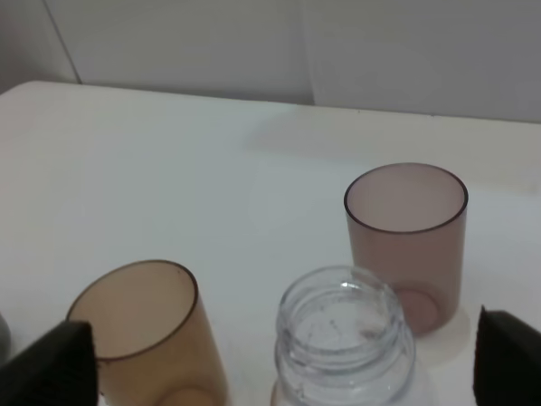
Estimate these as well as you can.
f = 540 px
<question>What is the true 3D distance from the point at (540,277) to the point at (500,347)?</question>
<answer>The 3D distance between the point at (540,277) and the point at (500,347) comes to 0.305 m.</answer>
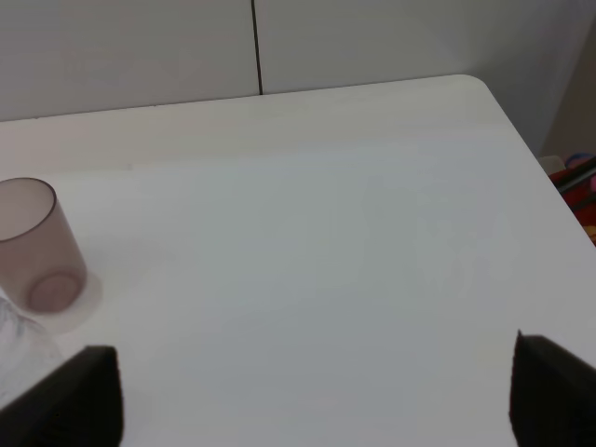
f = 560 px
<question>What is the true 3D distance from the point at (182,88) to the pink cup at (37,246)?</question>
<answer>The 3D distance between the point at (182,88) and the pink cup at (37,246) comes to 0.309 m.</answer>
